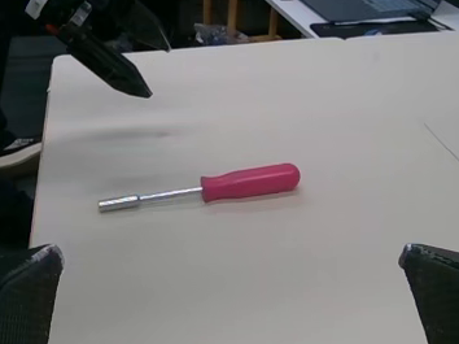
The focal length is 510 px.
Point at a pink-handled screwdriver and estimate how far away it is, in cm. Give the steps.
Position in the image: (267, 179)
Edges: (98, 207), (299, 175)
Apparent span = sqrt((299 - 98)**2 + (207 - 175)**2) = 204 px
Real span ~ 17.2 cm
Depth = focal length * real span / apparent span = 510 * 17.2 / 204 = 43.0 cm
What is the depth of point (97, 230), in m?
0.41
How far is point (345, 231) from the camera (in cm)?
39.6
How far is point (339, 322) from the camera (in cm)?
33.0
